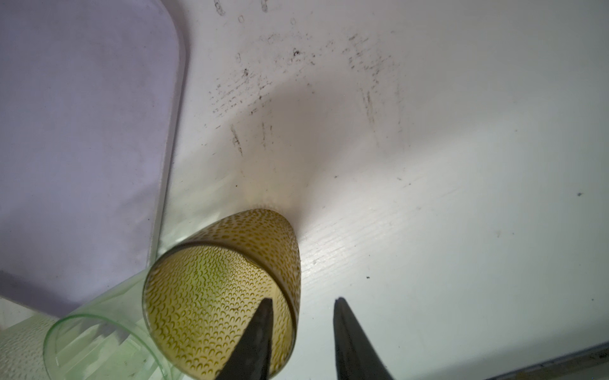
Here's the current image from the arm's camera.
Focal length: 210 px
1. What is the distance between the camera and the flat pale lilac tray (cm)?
approximately 16.2cm
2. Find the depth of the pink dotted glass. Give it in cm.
no pink dotted glass in view
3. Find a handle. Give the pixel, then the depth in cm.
no handle in view
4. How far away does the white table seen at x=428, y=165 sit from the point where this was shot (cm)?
approximately 14.6cm
